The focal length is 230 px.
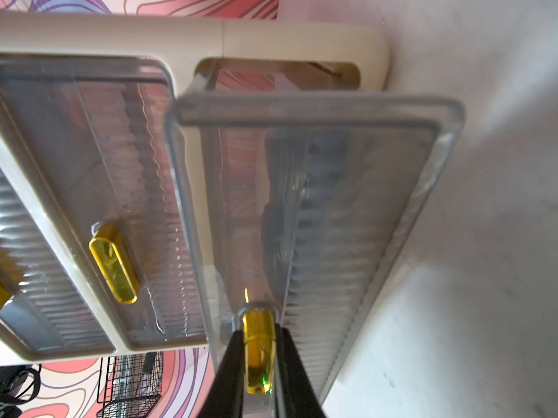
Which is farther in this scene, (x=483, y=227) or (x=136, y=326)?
(x=136, y=326)

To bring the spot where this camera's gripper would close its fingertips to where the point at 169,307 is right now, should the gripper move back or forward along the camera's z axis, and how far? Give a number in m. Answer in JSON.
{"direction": "forward", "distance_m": 0.059}

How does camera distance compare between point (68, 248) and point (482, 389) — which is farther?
point (68, 248)

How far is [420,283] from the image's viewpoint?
9.6cm

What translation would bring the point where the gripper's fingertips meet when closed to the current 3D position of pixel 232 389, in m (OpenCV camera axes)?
(-0.007, -0.004, -0.032)

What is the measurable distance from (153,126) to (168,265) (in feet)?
0.247

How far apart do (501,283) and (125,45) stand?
0.133 meters

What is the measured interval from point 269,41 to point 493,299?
0.101 metres

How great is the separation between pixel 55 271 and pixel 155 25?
0.131 m

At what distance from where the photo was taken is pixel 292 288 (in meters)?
0.092

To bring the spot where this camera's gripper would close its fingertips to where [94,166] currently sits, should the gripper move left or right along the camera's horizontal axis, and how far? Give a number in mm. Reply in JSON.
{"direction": "left", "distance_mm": 74}

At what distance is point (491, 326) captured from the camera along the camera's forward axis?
7.1 centimetres

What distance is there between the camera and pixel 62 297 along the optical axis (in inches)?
5.33

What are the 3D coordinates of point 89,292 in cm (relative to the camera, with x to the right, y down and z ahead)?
(-11.1, 4.5, 13.0)

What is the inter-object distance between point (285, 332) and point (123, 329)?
5.38 inches

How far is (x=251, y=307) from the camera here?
9.6 centimetres

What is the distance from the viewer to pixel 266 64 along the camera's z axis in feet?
0.284

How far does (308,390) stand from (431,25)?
0.380 feet

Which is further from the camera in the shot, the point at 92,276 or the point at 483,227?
the point at 92,276

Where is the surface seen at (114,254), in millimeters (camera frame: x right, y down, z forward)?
(-84, 22, 115)

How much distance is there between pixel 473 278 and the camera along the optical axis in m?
0.075

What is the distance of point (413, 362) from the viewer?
10.1cm

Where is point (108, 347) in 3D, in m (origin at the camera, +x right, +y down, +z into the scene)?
(-0.131, 0.099, 0.171)

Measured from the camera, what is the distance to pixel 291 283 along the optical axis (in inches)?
3.56

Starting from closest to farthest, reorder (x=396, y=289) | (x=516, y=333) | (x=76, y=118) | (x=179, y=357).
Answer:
1. (x=516, y=333)
2. (x=76, y=118)
3. (x=396, y=289)
4. (x=179, y=357)

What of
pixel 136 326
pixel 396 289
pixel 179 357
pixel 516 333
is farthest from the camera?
pixel 179 357

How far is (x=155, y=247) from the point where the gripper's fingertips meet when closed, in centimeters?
7.5
